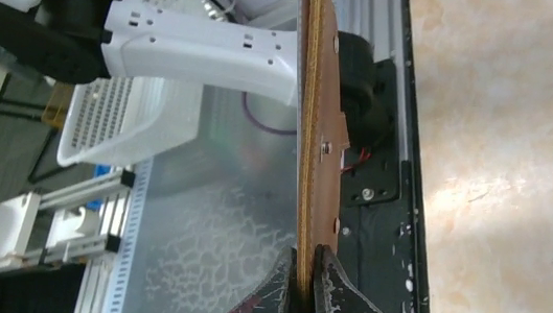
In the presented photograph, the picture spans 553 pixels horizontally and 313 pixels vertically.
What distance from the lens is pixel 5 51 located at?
42.7 cm

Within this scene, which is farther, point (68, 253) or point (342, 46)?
point (68, 253)

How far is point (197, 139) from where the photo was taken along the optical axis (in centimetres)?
77.5

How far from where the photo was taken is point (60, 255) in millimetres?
836

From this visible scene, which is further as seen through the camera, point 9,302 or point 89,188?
point 9,302

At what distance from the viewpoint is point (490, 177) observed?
447 millimetres

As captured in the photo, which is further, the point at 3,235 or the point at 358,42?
the point at 3,235

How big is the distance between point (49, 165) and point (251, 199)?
2.75 m

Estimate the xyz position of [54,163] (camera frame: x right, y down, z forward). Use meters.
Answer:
(-1.379, 0.050, 2.981)

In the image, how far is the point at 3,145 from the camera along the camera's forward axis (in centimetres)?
366.3

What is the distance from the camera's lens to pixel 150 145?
0.76 metres

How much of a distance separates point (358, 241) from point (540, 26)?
0.32m

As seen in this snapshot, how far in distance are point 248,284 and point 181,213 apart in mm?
195

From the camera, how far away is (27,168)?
3195mm

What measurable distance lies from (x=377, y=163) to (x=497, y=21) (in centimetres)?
22.1

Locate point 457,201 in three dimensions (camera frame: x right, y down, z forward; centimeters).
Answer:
(19.1, 4.8, 45.8)

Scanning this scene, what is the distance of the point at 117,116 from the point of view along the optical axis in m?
0.89
